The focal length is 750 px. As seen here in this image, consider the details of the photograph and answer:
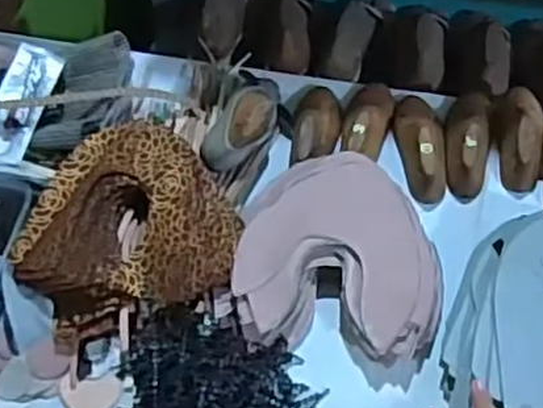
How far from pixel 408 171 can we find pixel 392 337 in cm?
20.8

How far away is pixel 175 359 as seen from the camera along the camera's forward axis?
0.678m

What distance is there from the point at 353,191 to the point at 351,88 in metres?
0.179

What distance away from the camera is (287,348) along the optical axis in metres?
0.708

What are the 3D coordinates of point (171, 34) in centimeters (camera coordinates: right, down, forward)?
(-15.1, -26.1, 115.6)

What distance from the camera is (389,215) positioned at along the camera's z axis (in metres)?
0.713

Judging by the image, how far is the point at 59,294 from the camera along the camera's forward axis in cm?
70.7

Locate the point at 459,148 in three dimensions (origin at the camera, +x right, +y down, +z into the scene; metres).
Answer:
(0.204, -0.061, 0.797)

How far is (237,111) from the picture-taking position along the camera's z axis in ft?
2.575

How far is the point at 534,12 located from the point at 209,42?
519 millimetres

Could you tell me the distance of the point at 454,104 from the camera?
33.34 inches

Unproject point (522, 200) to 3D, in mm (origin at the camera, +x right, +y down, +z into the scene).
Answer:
(268, -4, 783)

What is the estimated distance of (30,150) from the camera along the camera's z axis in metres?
0.828

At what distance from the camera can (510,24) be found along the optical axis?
3.709 feet

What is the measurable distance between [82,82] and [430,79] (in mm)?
424

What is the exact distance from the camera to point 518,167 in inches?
30.14
